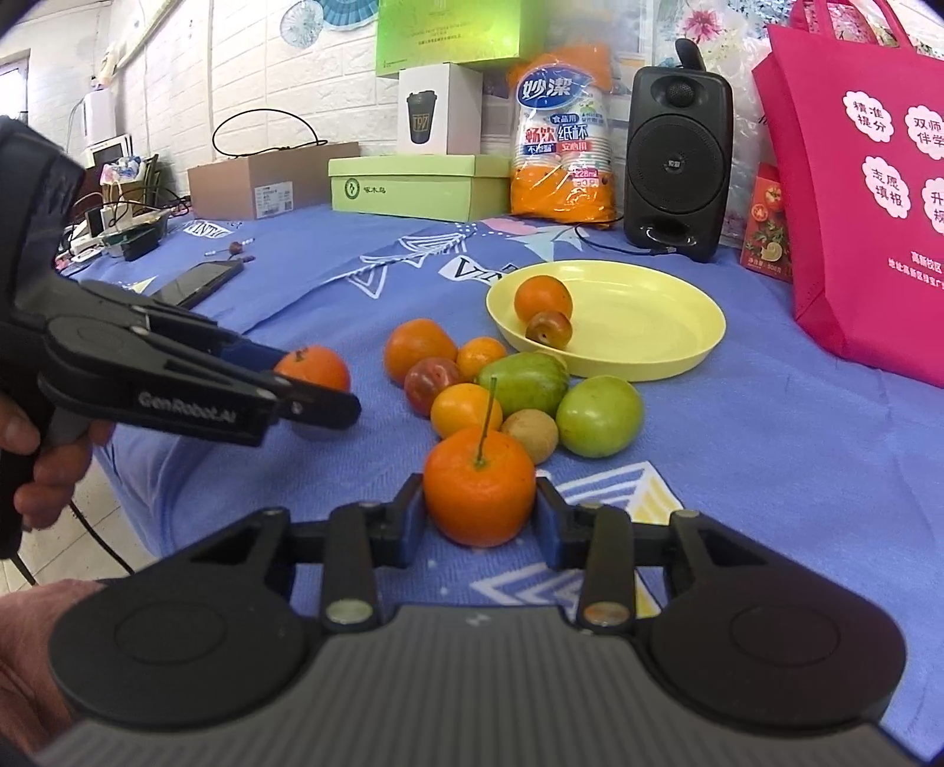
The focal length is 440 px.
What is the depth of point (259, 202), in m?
0.69
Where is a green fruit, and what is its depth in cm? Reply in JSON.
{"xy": [601, 413], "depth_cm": 20.2}
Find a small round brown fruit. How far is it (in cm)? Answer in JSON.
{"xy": [548, 328], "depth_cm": 28.6}
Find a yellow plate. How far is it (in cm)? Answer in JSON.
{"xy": [643, 323], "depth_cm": 34.3}
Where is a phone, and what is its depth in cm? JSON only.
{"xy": [201, 281], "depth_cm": 43.0}
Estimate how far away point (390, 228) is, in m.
0.59
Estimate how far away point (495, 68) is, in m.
0.57
